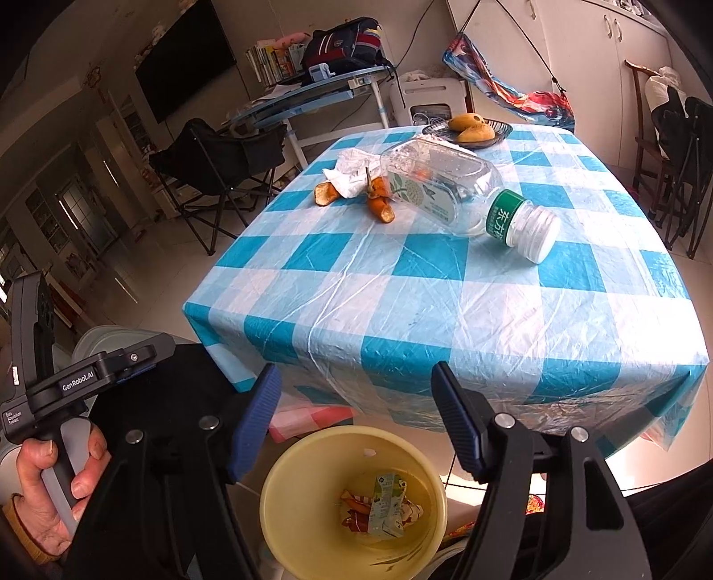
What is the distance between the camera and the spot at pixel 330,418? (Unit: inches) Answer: 14.6 inches
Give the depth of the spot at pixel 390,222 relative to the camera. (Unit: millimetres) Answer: 257 millimetres
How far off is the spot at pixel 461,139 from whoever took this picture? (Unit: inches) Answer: 12.9 inches
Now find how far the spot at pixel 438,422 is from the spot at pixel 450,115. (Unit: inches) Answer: 51.9 inches
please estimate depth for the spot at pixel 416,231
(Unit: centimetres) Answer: 23.6 centimetres
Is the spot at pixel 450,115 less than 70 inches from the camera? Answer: yes
